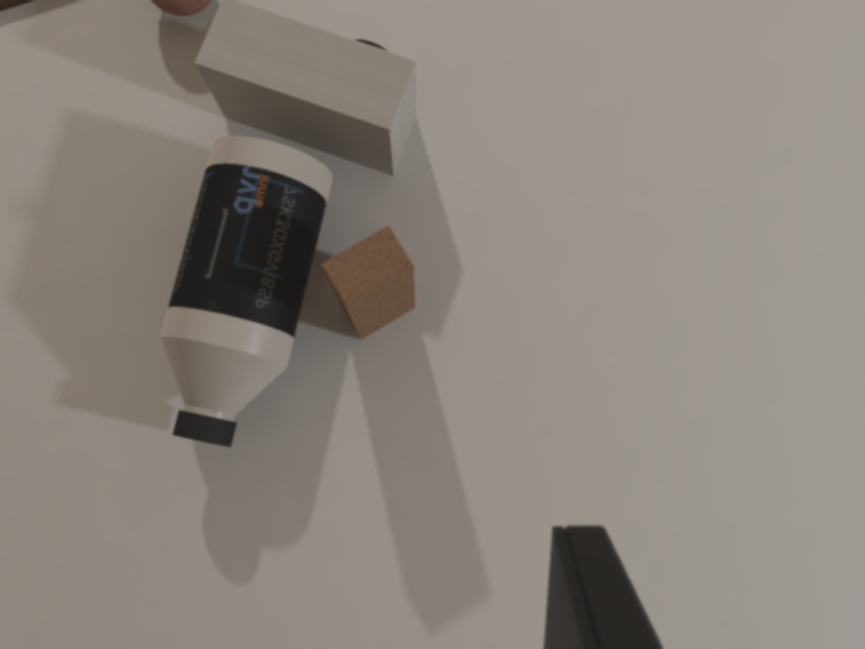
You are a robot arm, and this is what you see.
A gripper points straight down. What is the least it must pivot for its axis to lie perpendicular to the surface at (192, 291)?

28 deg.

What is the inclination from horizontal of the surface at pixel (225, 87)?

90 deg.

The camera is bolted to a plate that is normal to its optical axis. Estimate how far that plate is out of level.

10 deg.

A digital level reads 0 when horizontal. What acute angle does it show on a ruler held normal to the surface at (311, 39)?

90 deg.

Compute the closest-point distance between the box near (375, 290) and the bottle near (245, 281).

1.6 centimeters.

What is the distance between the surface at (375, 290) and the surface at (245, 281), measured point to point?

7.4 centimeters.

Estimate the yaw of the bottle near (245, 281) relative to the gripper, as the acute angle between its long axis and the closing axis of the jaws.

79 deg.

